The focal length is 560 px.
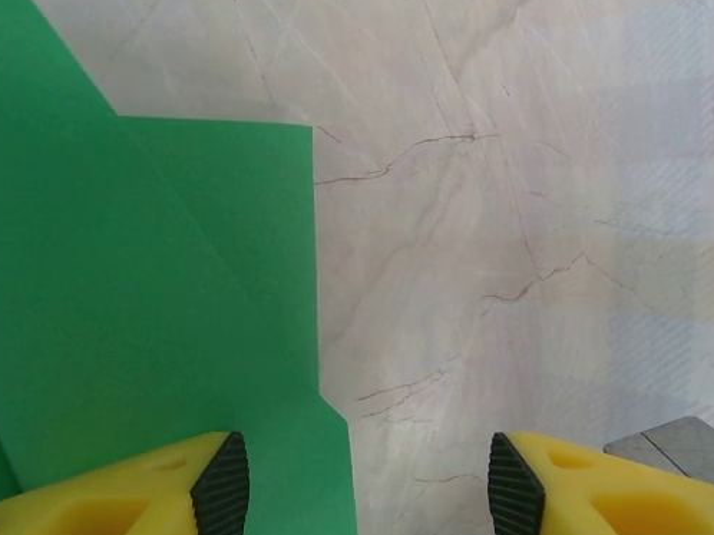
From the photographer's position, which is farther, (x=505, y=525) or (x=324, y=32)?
(x=324, y=32)

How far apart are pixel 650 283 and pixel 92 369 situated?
0.26 meters

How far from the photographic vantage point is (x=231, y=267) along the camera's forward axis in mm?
95

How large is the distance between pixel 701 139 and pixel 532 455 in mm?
317

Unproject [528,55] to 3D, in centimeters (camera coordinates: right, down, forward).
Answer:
(5.3, -6.5, 17.0)

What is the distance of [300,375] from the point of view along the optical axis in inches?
4.29

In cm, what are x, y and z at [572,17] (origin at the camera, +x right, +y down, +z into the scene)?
(7.5, -8.7, 19.1)

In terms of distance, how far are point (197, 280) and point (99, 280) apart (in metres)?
0.01

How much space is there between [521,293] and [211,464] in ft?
0.40

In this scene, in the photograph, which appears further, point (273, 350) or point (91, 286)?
point (273, 350)

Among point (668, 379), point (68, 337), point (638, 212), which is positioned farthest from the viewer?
point (668, 379)

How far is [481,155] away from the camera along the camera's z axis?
0.505ft

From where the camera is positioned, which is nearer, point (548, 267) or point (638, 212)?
point (548, 267)

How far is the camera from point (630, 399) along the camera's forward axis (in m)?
0.25

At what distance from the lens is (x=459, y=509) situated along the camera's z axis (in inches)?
6.18

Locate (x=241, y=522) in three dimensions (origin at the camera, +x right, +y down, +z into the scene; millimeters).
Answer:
(-19, 42, 93)

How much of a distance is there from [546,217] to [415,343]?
0.250ft

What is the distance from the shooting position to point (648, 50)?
0.815 feet

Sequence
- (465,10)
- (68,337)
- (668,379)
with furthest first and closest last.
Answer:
(668,379)
(465,10)
(68,337)

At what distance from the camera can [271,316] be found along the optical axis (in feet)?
0.34

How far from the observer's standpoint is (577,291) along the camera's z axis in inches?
8.10

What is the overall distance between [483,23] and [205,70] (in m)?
0.09

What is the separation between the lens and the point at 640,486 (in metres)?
0.07
